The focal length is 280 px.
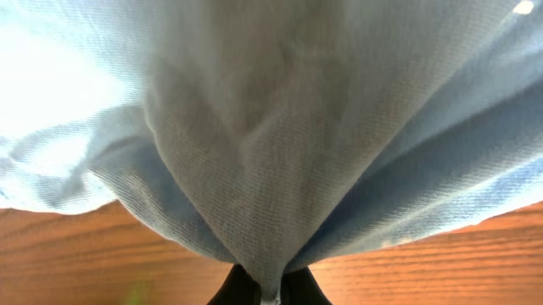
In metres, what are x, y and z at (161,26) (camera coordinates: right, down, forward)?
(-0.036, -0.042, 0.090)

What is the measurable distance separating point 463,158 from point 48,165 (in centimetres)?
16.8

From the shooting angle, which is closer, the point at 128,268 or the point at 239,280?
the point at 239,280

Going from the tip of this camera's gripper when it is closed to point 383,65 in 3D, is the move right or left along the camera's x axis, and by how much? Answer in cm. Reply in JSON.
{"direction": "right", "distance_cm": 3.7}

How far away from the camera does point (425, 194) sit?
0.335 feet

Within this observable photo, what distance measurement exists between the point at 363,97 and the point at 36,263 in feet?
0.688

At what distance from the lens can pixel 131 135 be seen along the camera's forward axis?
10.9cm

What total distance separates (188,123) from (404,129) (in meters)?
0.078

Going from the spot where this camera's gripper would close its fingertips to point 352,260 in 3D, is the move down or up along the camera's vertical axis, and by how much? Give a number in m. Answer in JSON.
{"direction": "down", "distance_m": 0.026}

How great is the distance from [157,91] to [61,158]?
57 millimetres

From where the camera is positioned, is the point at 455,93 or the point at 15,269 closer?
the point at 455,93

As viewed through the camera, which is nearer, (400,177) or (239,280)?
(239,280)

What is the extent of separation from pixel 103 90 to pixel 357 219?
10.7 cm

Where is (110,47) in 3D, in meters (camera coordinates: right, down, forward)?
(-0.055, -0.036, 0.093)

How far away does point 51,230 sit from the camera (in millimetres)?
149

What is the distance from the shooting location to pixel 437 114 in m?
0.100

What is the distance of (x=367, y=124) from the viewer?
0.315ft

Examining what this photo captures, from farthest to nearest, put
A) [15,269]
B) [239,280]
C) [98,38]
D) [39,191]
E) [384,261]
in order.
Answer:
1. [15,269]
2. [384,261]
3. [39,191]
4. [98,38]
5. [239,280]

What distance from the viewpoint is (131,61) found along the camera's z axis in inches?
3.77

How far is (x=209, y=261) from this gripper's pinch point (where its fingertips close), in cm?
7.9

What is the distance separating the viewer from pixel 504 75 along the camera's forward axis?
9.3cm

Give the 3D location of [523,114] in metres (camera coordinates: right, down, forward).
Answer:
(0.089, -0.014, 0.096)

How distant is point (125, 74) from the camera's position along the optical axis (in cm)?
9.8

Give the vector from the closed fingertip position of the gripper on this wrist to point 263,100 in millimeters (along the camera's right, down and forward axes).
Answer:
(-2, -52, 0)

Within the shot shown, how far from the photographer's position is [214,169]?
95mm

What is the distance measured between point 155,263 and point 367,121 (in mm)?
145

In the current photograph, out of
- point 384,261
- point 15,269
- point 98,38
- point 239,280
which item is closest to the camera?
point 239,280
